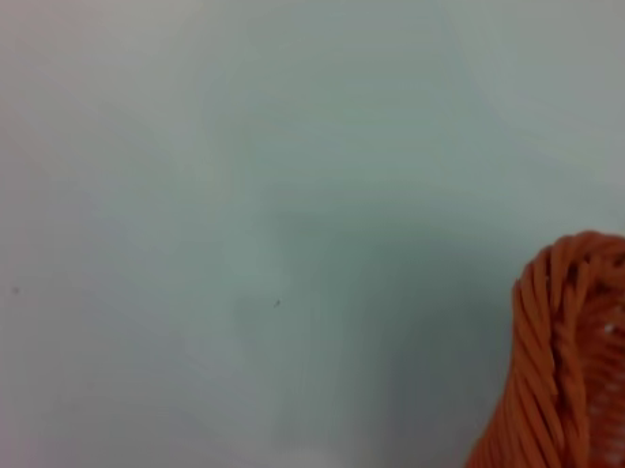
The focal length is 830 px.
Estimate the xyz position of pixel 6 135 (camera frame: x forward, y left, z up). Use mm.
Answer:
(296, 107, 34)

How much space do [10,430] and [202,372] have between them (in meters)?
0.060

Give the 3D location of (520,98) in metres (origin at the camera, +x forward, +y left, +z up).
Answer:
(0.389, -0.098, 0.064)

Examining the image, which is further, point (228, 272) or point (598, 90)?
point (598, 90)

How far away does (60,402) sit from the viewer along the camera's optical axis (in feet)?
0.830

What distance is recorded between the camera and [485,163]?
0.362 m

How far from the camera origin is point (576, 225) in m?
0.360

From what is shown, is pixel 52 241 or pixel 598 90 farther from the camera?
pixel 598 90

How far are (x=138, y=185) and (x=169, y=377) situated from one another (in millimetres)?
74

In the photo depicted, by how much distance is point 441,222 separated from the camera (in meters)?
0.337

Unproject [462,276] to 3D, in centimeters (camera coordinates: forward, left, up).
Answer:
(32.7, -5.9, -1.7)

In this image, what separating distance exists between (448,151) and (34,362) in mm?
192

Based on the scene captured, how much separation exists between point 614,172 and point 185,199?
0.202m

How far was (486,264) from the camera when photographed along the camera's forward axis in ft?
1.095

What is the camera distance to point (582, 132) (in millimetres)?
390

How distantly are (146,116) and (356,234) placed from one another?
0.302ft

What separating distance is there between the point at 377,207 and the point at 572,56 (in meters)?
0.156

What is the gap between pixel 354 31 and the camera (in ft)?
1.250

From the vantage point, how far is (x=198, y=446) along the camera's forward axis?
259mm

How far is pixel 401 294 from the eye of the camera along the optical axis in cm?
31.4
